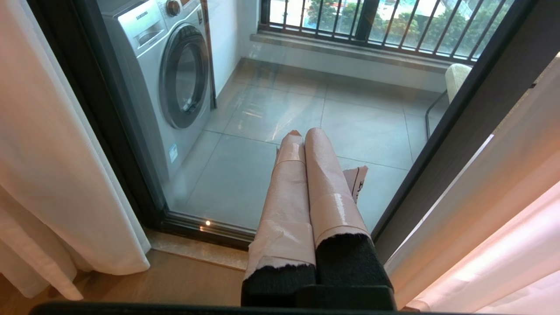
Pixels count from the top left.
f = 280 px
I'd like to know the distance between the stone sill at (x=197, y=251) and pixel (x=150, y=159). Round it. 49 centimeters
Report the depth value at the stone sill at (x=197, y=251). Round it. 125 centimeters
distance from camera to pixel (x=237, y=288)? Round it. 116 centimeters
the camera and pixel (x=78, y=82) more than 200 centimeters apart? no
